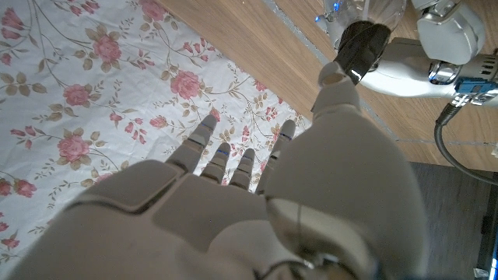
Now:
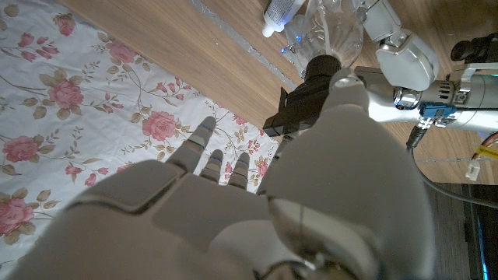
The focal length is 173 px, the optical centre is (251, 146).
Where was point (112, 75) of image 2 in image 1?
[144, 33]
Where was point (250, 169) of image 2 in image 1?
[266, 137]
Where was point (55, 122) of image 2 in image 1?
[100, 74]
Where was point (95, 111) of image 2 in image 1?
[131, 66]
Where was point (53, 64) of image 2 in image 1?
[95, 19]
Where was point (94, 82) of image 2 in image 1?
[129, 38]
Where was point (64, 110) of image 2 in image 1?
[106, 64]
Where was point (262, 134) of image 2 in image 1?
[281, 102]
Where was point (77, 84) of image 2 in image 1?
[115, 39]
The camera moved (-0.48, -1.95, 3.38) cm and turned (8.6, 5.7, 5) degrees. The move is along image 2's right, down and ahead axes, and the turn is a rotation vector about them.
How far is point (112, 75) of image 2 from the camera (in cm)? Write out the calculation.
In image 1: (144, 33)
Lens distortion: small, but non-square pixels can throw off triangulation
Depth by eye ≈ 43.5 cm
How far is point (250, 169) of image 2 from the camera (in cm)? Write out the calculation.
In image 1: (266, 137)
Lens distortion: small
With the camera's turn undone = (266, 137) rotated by (-8.6, -5.7, -5) degrees = (249, 162)
Parallax in y = 162 - 169 = -7 px, too small to triangulate
Depth by eye ≈ 64.7 cm
